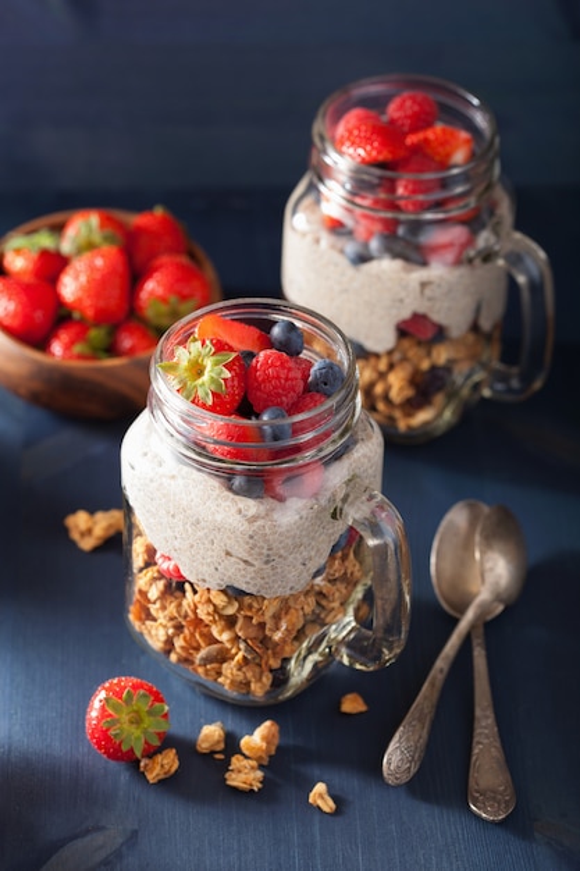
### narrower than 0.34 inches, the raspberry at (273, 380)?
no

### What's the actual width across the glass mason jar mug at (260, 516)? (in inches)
3.3 inches

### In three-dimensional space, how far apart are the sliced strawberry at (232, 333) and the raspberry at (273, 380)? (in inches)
1.2 inches

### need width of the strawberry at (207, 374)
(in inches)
1.0 inches

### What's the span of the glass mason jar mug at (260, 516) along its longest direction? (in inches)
5.0 inches

